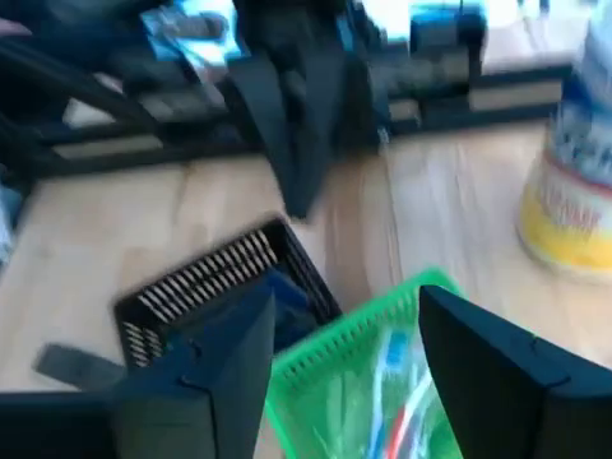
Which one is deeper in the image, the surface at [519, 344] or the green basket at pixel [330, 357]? The green basket at pixel [330, 357].
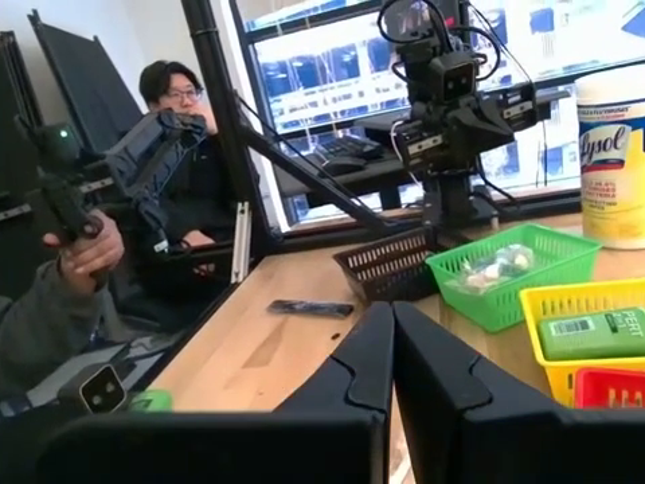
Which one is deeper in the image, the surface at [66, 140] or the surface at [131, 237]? The surface at [131, 237].
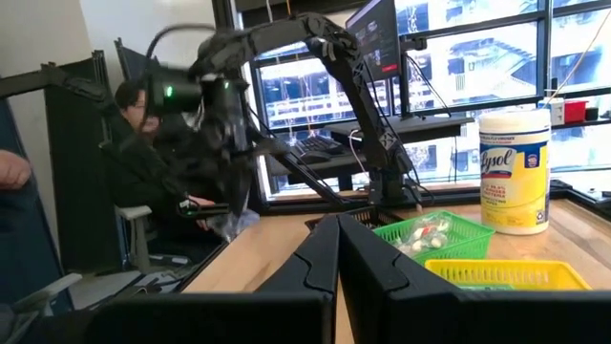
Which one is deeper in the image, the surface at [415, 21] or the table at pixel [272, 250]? The surface at [415, 21].
